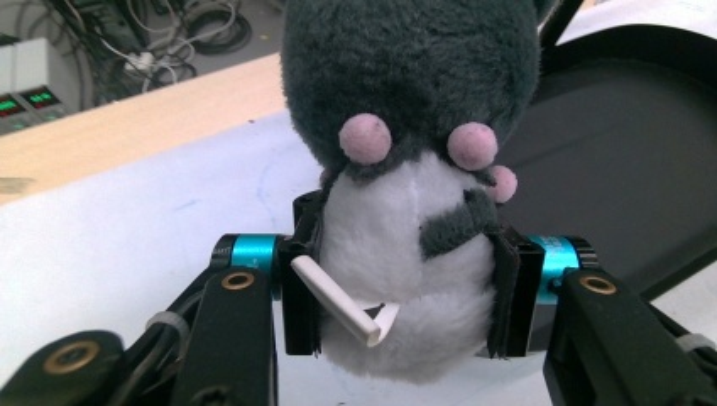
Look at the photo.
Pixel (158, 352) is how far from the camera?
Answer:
The camera is 6.1 cm from pixel (158, 352).
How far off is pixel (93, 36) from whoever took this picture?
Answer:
It's roughly 119.5 cm from the lens.
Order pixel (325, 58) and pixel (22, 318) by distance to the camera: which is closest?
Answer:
That's pixel (325, 58).
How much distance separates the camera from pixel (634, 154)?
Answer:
The depth is 24.1 cm.
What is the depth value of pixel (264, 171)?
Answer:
23.4 cm.
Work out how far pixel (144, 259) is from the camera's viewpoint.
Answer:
20.6 cm.
